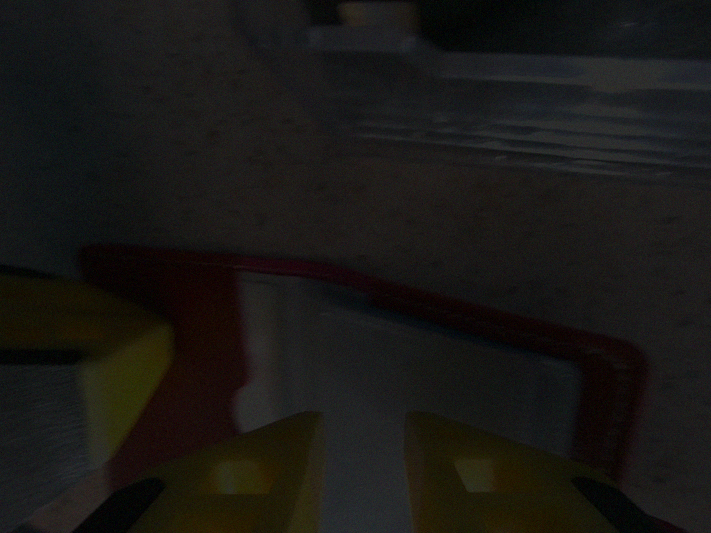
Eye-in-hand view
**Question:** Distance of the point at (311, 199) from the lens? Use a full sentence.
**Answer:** The camera's distance to the point at (311, 199) comes out to 113 mm.

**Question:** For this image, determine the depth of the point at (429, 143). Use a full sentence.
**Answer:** The estimated depth of the point at (429, 143) from the camera is 100 mm.

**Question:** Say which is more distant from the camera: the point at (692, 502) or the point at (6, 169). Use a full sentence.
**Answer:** Comparing the point at (6, 169) and the point at (692, 502), the more distant object is the point at (6, 169).

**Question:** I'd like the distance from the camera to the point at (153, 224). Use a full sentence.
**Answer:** The point at (153, 224) lies at roughly 131 mm from the camera.

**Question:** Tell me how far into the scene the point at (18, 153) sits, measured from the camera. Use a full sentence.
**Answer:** From where the picture was taken, the point at (18, 153) is about 138 mm away.

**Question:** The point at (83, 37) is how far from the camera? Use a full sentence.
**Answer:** The point at (83, 37) is at a depth of 118 mm.

